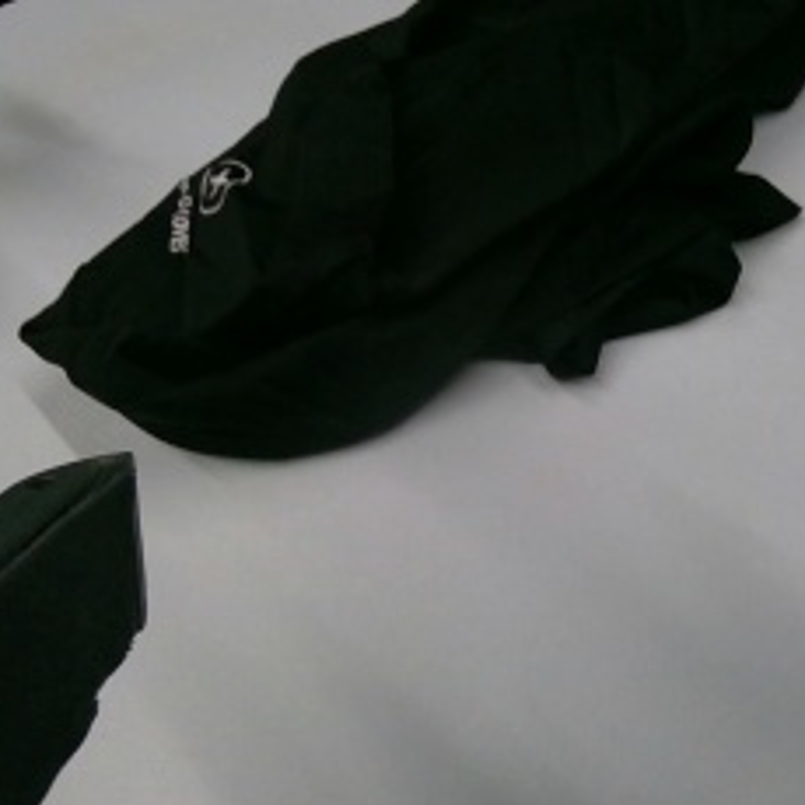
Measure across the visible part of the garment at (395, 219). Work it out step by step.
Physical size ≈ 29.8 cm
Endpoints: (18, 331), (794, 103)
Size in pixels = sqrt((794 - 18)^2 + (331 - 103)^2) = 809 px
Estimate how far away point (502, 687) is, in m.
0.163
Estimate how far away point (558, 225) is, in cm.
21.9
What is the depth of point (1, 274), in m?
0.287
